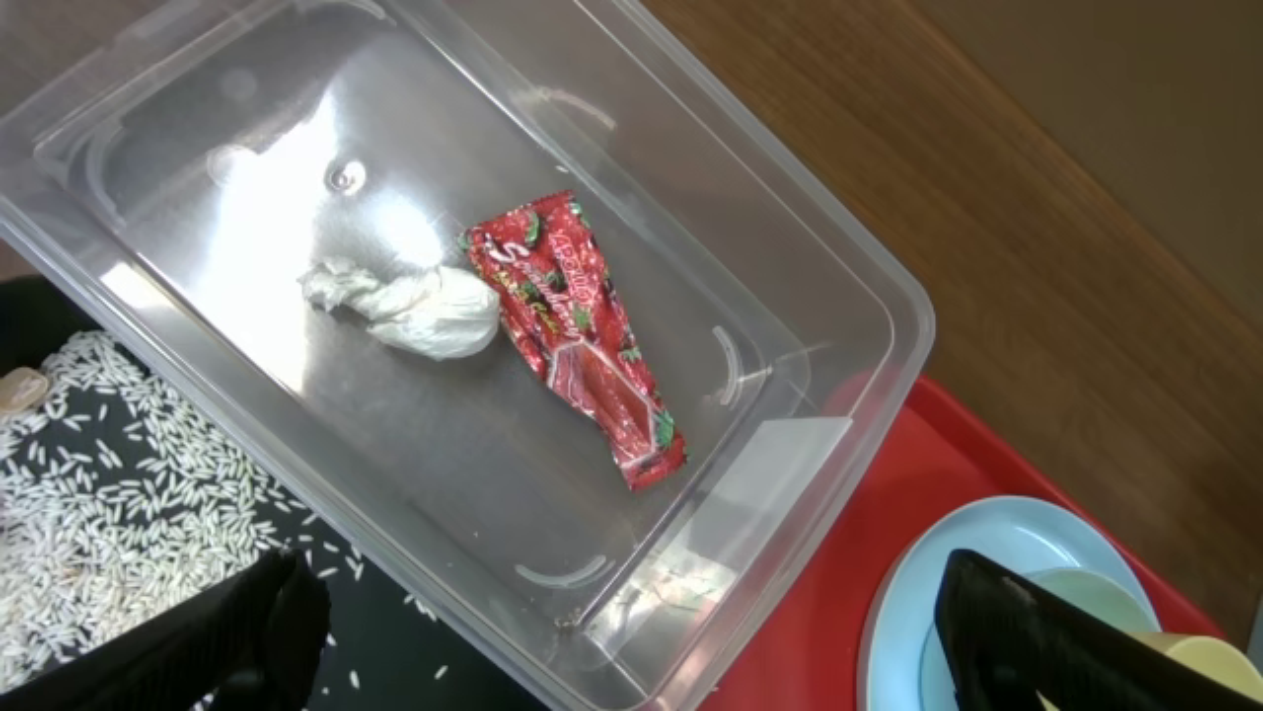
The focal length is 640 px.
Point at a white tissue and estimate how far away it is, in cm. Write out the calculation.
Pixel: (431, 313)
Edges: (310, 301), (497, 318)
Span in the image = sqrt((497 - 310)**2 + (318 - 301)**2) = 188 px
Physical span ~ 7.8 cm
Distance from the camera = focal length * physical span / span in the image = 640 * 7.8 / 188 = 26.6 cm
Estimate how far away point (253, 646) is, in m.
0.079
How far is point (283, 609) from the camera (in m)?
0.085
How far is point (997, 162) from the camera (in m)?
0.402
